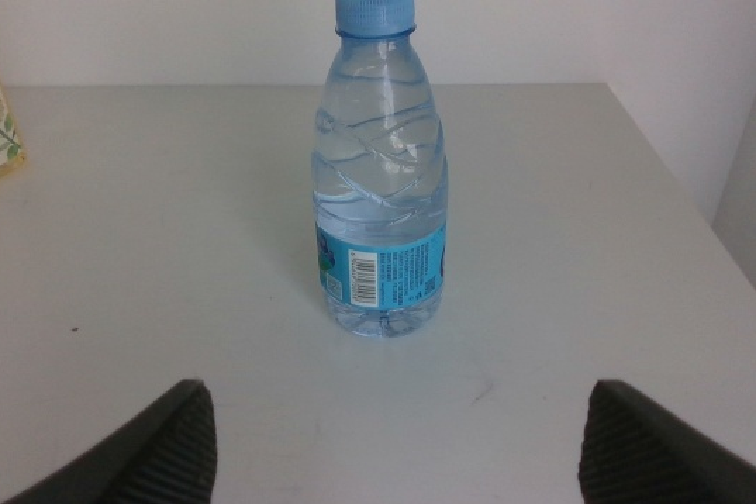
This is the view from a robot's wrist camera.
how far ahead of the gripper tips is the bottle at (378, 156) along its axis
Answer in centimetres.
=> Only counting the approach direction, the bottle at (378, 156) is forward of the fingertip plane by 16.4 cm.
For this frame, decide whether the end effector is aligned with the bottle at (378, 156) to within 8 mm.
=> No.
